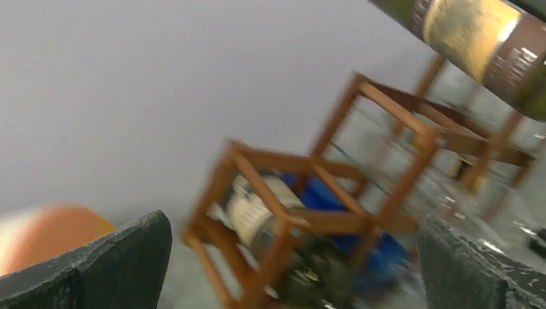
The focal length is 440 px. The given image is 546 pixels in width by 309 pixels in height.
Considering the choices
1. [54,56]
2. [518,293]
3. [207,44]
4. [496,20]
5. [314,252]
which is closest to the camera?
[518,293]

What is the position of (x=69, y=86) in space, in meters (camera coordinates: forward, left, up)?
(0.542, 0.241, 0.081)

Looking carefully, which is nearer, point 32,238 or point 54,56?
point 32,238

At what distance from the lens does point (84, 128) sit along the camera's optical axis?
576 mm

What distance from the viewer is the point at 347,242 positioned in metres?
0.428

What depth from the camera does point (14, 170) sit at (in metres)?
0.573

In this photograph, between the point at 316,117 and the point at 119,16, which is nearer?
the point at 119,16

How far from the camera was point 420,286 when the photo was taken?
0.426 m

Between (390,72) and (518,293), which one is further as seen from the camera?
(390,72)

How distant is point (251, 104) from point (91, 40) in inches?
8.94

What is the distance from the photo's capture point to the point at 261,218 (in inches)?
16.68

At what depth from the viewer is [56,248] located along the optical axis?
415mm

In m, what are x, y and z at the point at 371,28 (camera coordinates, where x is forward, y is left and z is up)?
(0.660, -0.151, 0.192)

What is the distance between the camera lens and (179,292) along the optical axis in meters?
0.609

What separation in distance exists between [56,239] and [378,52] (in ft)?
1.705

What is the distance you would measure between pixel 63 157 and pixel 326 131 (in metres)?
0.347

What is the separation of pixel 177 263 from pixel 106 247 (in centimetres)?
56.3

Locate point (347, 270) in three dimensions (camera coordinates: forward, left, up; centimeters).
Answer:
(39.4, -6.9, -10.7)

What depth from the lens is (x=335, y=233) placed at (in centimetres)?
39.6

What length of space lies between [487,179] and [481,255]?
1.491 feet

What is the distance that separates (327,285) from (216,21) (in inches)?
14.19

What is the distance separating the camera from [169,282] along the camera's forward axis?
0.626m

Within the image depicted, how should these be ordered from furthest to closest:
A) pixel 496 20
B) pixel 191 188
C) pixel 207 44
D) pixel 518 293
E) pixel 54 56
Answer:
1. pixel 191 188
2. pixel 207 44
3. pixel 54 56
4. pixel 496 20
5. pixel 518 293
